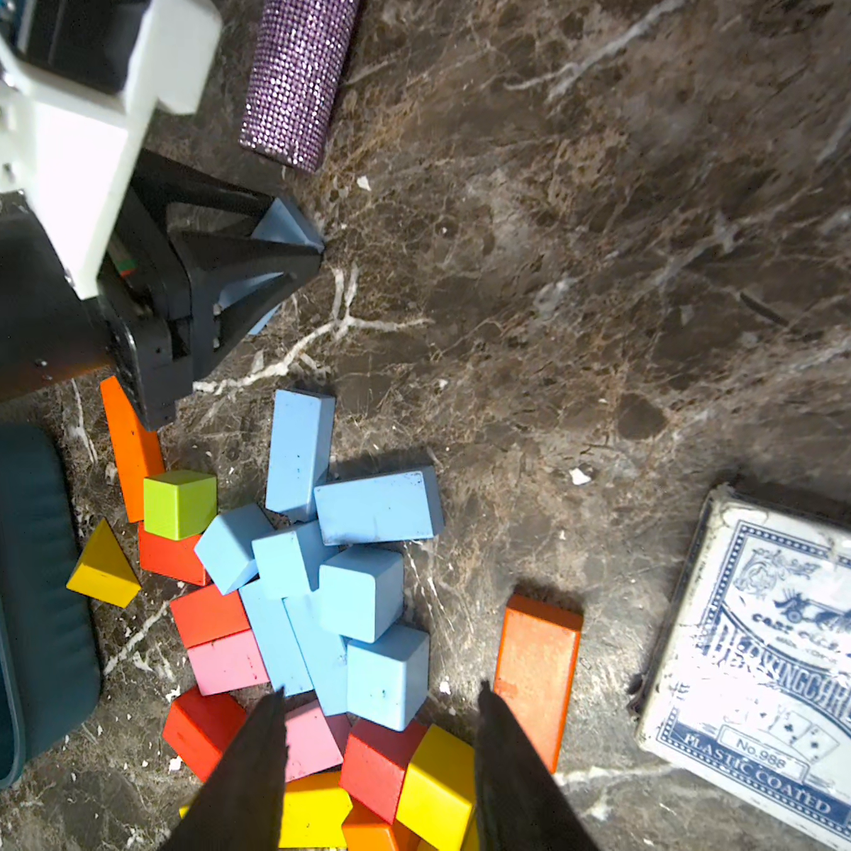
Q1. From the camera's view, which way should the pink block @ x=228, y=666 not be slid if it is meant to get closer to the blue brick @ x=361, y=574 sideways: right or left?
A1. Left

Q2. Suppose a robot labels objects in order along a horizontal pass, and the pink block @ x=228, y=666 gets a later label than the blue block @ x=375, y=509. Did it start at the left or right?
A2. Right

